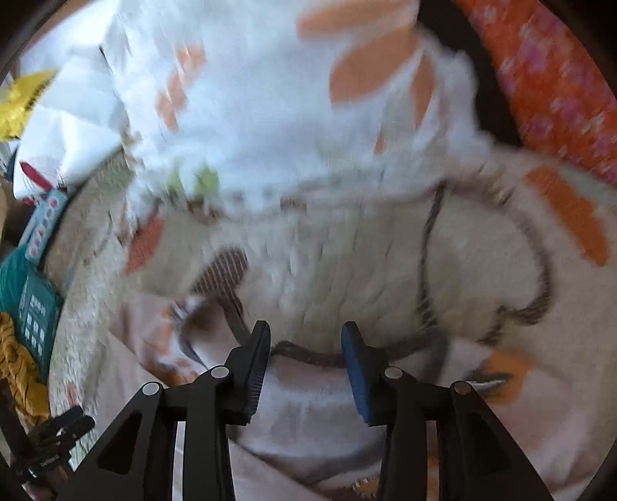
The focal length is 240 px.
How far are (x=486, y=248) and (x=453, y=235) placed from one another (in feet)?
0.081

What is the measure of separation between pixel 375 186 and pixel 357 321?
0.315 ft

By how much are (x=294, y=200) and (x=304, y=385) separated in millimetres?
133

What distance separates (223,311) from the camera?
162mm

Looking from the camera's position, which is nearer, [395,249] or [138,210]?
[395,249]

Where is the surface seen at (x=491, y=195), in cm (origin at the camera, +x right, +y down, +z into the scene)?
(13.3, -5.0, 12.6)

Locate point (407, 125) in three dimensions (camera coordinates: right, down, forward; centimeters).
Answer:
(6.8, -9.3, 12.8)

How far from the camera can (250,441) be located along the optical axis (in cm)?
11.5

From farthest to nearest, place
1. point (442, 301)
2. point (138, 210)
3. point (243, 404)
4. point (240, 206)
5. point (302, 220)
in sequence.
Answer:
point (138, 210)
point (240, 206)
point (302, 220)
point (442, 301)
point (243, 404)

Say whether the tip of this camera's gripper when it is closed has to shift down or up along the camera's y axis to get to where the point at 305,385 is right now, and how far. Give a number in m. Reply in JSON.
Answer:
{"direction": "down", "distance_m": 0.029}

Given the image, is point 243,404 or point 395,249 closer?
point 243,404

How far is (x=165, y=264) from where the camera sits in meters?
0.218

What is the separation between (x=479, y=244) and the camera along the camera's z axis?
120mm

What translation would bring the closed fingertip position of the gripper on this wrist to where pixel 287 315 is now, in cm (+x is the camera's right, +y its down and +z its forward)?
(-1.3, -0.4, 2.2)

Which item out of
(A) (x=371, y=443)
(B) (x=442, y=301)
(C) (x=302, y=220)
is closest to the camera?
(A) (x=371, y=443)

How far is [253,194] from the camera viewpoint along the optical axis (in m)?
0.195

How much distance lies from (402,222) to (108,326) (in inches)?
13.55

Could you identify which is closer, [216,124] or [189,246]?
[216,124]

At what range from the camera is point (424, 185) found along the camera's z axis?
146 millimetres

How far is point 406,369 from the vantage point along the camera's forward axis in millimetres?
105

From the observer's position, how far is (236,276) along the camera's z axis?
0.179 m

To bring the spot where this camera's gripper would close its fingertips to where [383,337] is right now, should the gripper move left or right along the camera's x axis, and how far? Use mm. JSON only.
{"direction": "right", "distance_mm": 42}

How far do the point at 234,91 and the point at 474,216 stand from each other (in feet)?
0.603

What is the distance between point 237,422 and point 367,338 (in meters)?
0.086

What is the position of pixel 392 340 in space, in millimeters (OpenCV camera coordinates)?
(48, 41, 120)

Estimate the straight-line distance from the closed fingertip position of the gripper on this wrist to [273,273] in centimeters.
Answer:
5.4

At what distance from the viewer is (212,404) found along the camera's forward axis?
0.061m
